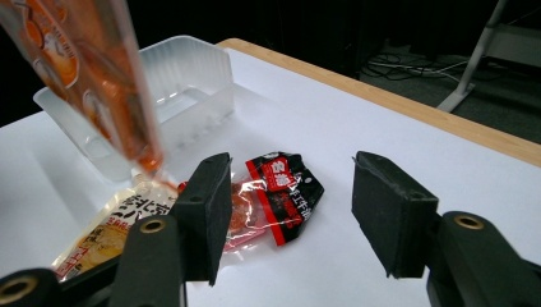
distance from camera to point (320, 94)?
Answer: Roughly 46.7 cm
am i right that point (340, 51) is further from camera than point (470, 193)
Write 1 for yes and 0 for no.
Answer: 1
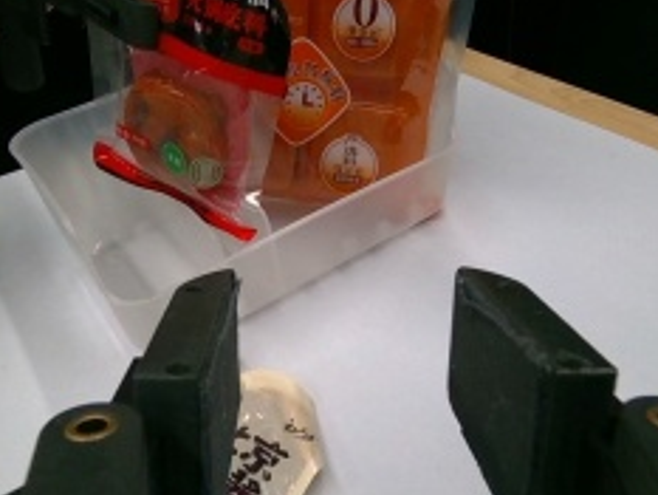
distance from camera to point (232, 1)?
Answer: Roughly 26.9 cm
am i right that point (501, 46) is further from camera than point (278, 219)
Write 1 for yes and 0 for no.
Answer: 1
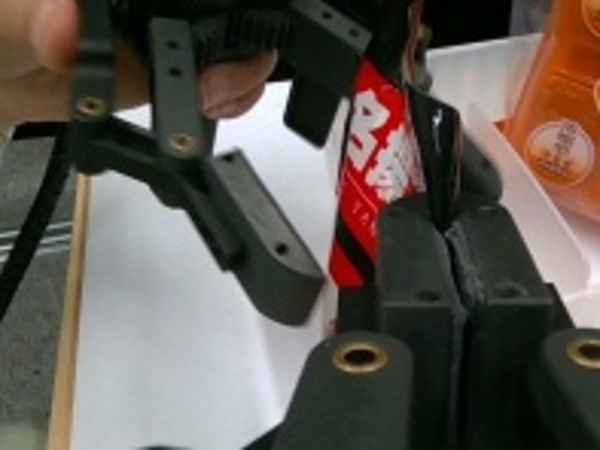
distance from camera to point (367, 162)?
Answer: Roughly 12.8 cm
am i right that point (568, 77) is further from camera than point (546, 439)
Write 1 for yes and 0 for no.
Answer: 1
